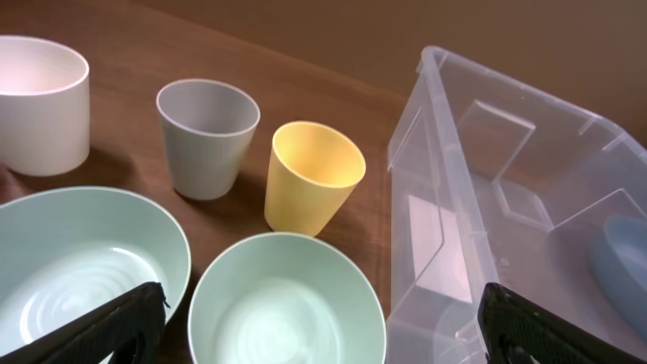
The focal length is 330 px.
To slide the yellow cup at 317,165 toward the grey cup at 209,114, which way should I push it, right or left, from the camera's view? left
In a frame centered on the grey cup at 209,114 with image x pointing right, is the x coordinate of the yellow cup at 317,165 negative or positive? positive
